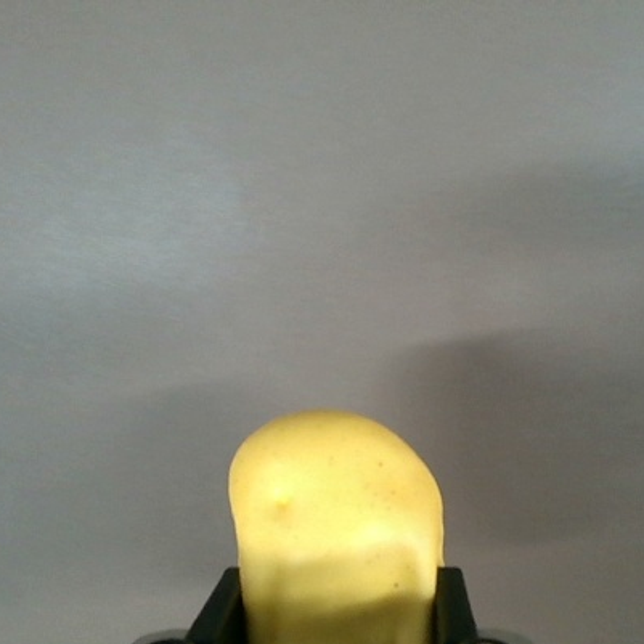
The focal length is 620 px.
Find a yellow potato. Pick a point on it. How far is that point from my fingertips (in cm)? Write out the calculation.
Where the fingertips would meet: pixel (343, 627), depth: about 16.4 cm
Yellow potato: pixel (336, 501), depth: about 13.5 cm
Forward = object depth - fingertip depth = 13.5 - 16.4 = -2.9 cm
Right of the fingertips: about 0.0 cm
Down from the fingertips: about -3.9 cm
Straight-line distance = sqrt(forward^2 + right^2 + down^2) = sqrt((-2.9)^2 + 0.0^2 + (-3.9)^2) = 4.9 cm
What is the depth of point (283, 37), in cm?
23.0
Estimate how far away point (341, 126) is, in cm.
23.6
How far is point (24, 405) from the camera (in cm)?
27.3
